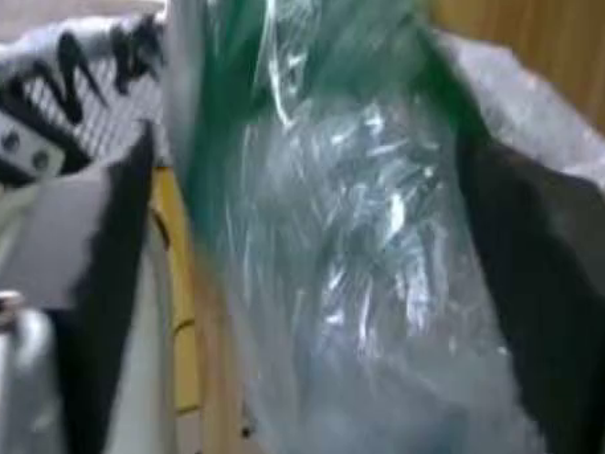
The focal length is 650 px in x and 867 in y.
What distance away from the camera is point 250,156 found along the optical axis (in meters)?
0.14

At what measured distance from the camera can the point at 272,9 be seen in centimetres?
13.9

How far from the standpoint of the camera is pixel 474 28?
17.00 inches

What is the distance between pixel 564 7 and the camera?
46.8 cm

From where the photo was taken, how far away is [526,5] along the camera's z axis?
0.45 m

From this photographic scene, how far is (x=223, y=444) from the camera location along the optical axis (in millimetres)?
203
